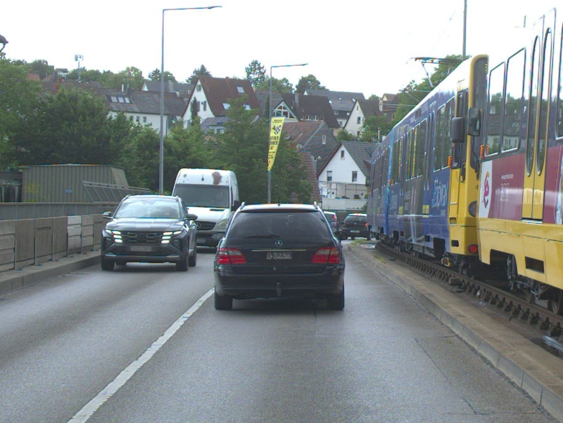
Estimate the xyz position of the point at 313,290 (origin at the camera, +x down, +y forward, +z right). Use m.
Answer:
(1.01, 19.91, 0.41)

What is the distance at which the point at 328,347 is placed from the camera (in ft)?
53.7

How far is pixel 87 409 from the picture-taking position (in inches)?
454

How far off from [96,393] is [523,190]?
21.4 ft

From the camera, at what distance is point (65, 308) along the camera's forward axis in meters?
21.9

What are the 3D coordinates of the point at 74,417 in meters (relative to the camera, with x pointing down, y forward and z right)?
(1.45, 11.06, -1.47)

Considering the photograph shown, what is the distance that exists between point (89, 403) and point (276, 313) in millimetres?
9541

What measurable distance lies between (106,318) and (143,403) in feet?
27.7

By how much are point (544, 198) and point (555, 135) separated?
25.5 inches

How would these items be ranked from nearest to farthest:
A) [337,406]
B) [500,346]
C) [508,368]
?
[337,406] < [508,368] < [500,346]

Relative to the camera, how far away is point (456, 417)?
36.9 ft

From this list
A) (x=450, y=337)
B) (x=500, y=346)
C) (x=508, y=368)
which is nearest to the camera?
(x=508, y=368)

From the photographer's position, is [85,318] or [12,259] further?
[12,259]

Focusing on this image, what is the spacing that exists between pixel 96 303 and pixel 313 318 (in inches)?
164

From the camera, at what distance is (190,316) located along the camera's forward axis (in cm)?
2028

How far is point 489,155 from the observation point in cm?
2024

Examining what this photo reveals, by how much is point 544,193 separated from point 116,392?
513 centimetres

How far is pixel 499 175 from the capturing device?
19.6 meters

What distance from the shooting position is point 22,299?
23.6 m

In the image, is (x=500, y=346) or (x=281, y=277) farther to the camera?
(x=281, y=277)

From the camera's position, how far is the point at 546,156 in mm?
15767

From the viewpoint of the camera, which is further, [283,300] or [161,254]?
[161,254]

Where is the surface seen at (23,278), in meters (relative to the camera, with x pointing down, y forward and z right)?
(1.09, 25.59, -4.24)
